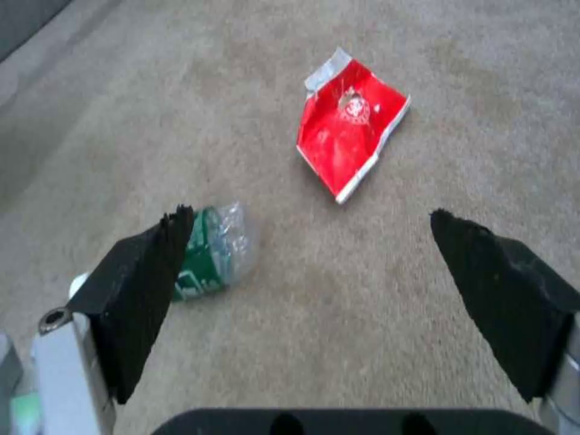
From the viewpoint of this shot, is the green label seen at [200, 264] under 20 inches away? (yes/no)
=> Yes
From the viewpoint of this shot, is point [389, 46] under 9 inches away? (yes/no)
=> No
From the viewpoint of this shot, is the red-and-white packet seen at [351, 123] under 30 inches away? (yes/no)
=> Yes
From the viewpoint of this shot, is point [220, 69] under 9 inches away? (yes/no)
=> No
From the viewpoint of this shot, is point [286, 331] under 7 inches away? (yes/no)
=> No
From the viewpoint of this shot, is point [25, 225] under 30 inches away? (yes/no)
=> Yes
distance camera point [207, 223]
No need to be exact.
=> Approximately 10 inches
